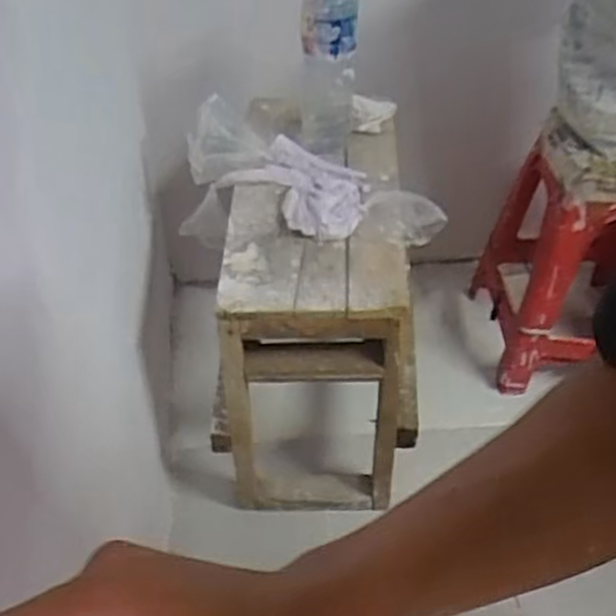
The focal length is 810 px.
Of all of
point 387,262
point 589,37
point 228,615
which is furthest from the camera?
point 589,37

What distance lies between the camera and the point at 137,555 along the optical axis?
0.939 feet

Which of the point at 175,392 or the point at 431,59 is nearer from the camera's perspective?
the point at 431,59

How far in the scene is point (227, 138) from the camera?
135.3 centimetres

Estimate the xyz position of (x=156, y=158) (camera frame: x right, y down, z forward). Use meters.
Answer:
(-0.278, -0.272, 1.499)

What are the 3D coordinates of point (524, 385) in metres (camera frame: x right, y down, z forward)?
(0.435, 0.157, 1.617)

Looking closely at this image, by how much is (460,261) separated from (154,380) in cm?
74.1

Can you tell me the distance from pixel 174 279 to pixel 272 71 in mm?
507

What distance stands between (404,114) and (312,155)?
0.216 metres

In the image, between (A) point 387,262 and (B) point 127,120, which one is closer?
(A) point 387,262

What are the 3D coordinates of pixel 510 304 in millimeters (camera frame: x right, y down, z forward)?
(458, -5, 1835)

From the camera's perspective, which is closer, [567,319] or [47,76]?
[47,76]

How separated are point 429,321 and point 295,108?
0.561m

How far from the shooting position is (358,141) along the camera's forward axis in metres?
1.432

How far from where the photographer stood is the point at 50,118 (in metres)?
1.310

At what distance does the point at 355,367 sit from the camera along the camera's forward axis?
1190 millimetres

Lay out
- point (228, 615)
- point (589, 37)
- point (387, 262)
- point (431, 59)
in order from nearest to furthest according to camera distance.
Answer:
point (228, 615)
point (387, 262)
point (589, 37)
point (431, 59)

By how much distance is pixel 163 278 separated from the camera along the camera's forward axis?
5.283 ft

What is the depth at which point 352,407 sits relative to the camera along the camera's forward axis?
5.120 ft

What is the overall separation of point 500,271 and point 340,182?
2.178ft

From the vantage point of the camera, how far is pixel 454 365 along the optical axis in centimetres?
168.9

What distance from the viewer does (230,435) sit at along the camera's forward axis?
1290 millimetres

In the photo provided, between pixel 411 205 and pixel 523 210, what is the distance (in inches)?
24.10
